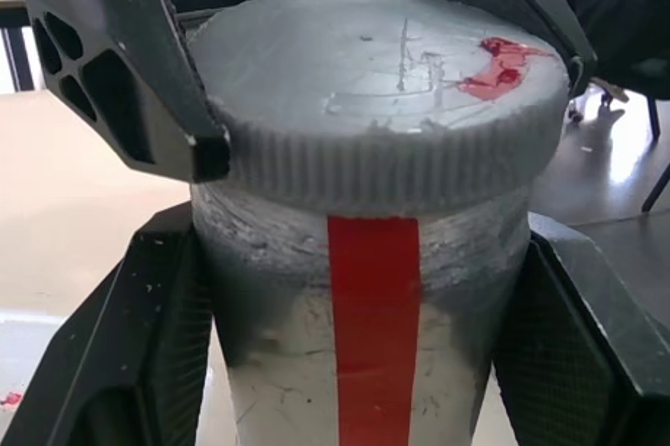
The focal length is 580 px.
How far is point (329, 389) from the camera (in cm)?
7.2
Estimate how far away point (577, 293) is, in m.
0.066
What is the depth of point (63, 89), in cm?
8.5
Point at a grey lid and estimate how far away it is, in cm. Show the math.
Position in the image: (354, 110)
Endpoints: (211, 102), (565, 102)
Size in the image = 565 - 211 = 354 px
Actual size ~ 3.9 cm
Distance from the camera = focal length * actual size / size in the image = 580 * 3.9 / 354 = 6.4 cm
